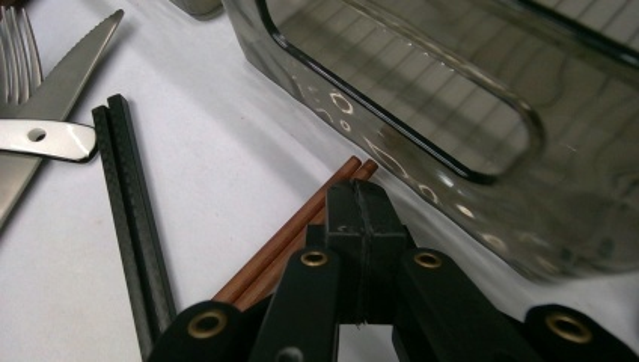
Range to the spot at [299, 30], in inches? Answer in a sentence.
The depth of the spot at [299, 30] is 5.9 inches.
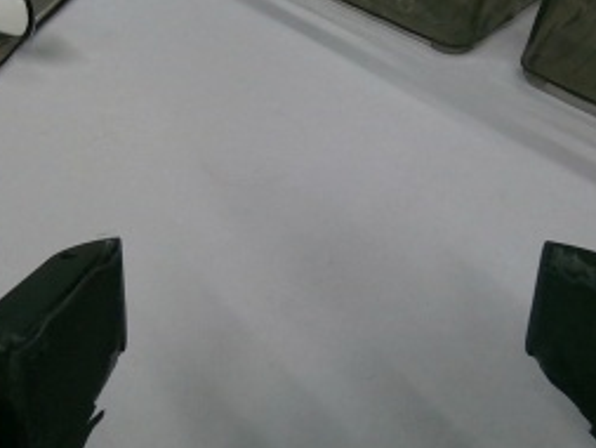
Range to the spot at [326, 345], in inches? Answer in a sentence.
The depth of the spot at [326, 345] is 5.3 inches.
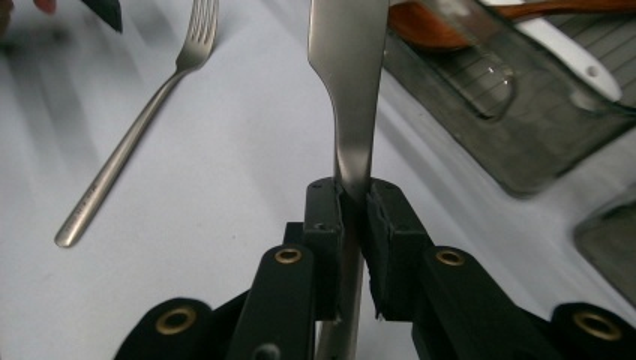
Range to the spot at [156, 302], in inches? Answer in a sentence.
The depth of the spot at [156, 302] is 6.5 inches.
